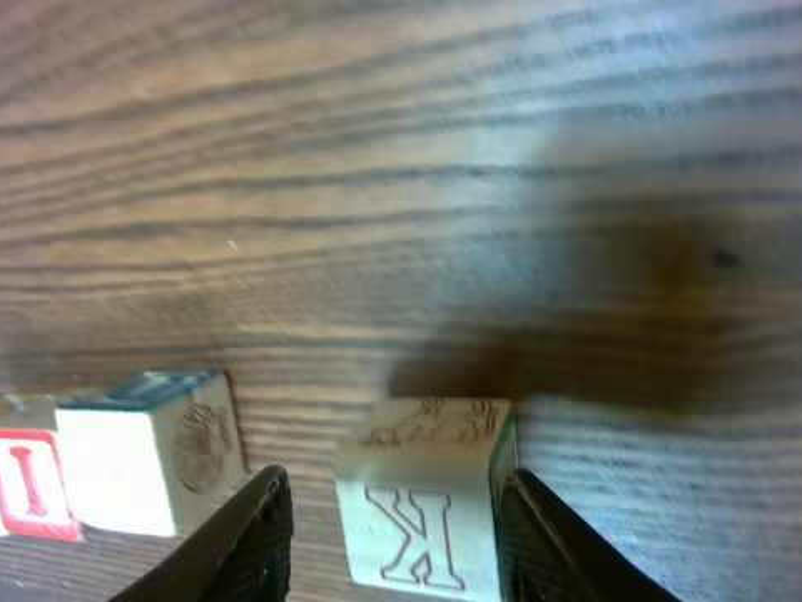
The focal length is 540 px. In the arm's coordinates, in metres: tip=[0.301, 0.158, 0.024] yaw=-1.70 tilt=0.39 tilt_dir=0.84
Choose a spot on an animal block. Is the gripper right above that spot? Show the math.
Animal block: at (425, 462)
Where the gripper would land: (391, 497)
Error right in the picture: about 0.005 m
Error up in the picture: about 0.008 m
Picture right, in the arm's axes = (cos(yaw), sin(yaw)) = (cos(-1.70), sin(-1.70)) = (-0.129, -0.992)
Picture up, in the arm's axes = (-sin(yaw), cos(yaw)) = (0.992, -0.129)
Move = error right * picture right + error up * picture up = 0.005 * (-0.129, -0.992) + 0.008 * (0.992, -0.129) = (0.007, -0.006) m
New position = tip + move = (0.301, 0.158) + (0.007, -0.006) = (0.308, 0.152) m
Distance to move = sqrt(0.007^2 + (-0.006)^2) = 0.009 m
Lined up (within 0.02 m)? 0.009 < 0.02, so yes
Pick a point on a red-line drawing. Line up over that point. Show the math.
Red-line drawing: at (443, 423)
Where the gripper would land: (391, 497)
Error right in the picture: about 0.005 m
Error up in the picture: about 0.008 m
Picture right, in the arm's axes = (cos(yaw), sin(yaw)) = (cos(-1.70), sin(-1.70)) = (-0.129, -0.992)
Picture up, in the arm's axes = (-sin(yaw), cos(yaw)) = (0.992, -0.129)
Move = error right * picture right + error up * picture up = 0.005 * (-0.129, -0.992) + 0.008 * (0.992, -0.129) = (0.007, -0.006) m
New position = tip + move = (0.301, 0.158) + (0.007, -0.006) = (0.308, 0.152) m
Distance to move = sqrt(0.007^2 + (-0.006)^2) = 0.009 m
Lined up already (within 0.02 m)? 0.009 < 0.02, so yes
